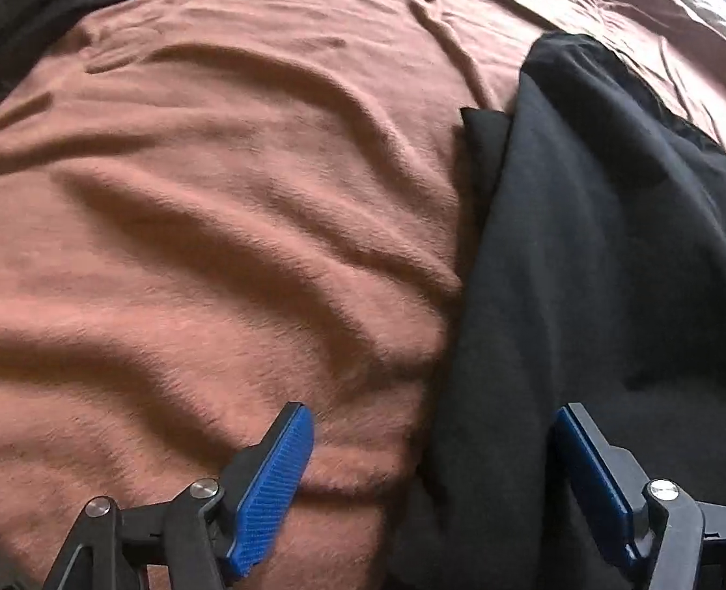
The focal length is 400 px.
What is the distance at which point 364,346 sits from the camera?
129 mm

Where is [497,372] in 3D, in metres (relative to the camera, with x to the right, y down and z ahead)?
(0.038, 0.022, 0.110)

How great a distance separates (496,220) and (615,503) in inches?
4.00

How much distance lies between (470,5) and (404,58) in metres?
0.163

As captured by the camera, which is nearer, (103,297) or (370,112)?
(103,297)

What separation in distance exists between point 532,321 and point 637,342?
2.06 inches

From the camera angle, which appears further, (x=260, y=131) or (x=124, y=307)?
(x=260, y=131)

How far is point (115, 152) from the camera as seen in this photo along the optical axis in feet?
0.498

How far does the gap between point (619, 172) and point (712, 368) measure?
0.335 feet

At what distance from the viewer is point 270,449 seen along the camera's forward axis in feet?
0.292

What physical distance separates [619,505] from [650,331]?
9.4 cm

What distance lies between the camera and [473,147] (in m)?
0.178

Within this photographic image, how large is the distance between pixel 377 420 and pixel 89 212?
14.0 centimetres

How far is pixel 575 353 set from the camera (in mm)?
120

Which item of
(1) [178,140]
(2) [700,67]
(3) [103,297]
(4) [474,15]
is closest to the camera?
(3) [103,297]

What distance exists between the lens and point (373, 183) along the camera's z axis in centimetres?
16.8

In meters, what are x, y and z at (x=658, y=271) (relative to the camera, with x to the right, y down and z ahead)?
(0.121, -0.010, 0.133)

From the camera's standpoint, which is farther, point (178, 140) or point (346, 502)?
point (178, 140)

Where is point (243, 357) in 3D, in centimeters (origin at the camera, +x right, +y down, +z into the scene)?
(-3.7, 1.9, 12.0)

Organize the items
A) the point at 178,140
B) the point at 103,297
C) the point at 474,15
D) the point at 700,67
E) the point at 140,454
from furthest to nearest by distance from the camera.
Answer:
the point at 700,67
the point at 474,15
the point at 178,140
the point at 103,297
the point at 140,454

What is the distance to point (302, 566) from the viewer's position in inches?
3.73

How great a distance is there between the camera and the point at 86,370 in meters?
0.106

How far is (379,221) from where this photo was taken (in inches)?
6.18
